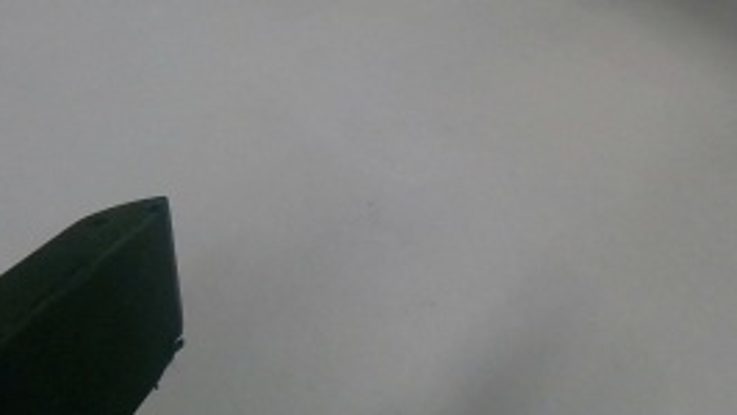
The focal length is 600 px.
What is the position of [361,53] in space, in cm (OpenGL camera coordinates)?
(-0.3, 6.4, -24.9)

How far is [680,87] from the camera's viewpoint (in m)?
0.276

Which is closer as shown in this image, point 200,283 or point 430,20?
point 200,283

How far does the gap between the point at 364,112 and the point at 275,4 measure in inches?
2.88

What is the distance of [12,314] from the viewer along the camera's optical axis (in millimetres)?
63

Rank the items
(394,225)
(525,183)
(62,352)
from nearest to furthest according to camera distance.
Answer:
(62,352) < (394,225) < (525,183)

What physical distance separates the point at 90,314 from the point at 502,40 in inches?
9.52

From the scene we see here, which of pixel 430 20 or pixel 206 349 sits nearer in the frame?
pixel 206 349

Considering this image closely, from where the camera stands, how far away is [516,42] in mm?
275

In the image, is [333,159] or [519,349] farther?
[333,159]

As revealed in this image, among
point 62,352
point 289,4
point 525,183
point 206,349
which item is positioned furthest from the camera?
point 289,4

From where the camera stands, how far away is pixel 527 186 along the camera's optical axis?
21.6cm

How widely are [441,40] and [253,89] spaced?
0.092 meters

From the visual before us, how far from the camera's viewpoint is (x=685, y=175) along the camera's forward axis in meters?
0.235

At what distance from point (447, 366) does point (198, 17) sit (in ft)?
0.559

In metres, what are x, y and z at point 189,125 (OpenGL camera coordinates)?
(-0.060, 0.028, -0.208)

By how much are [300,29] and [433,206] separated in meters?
0.103

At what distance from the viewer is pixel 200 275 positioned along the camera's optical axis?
17.3 centimetres

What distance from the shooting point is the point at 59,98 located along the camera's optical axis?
20.6 centimetres

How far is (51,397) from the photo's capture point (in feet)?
0.215

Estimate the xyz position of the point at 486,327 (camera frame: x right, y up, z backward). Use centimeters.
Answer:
(3.5, -3.5, -17.7)

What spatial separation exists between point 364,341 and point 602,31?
8.51 inches

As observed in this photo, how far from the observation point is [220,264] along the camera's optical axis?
0.176 metres
